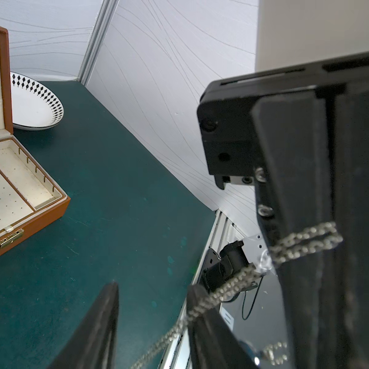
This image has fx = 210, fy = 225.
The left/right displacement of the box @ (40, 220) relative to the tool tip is 20 cm to the left.
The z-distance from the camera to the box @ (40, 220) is 36 cm.
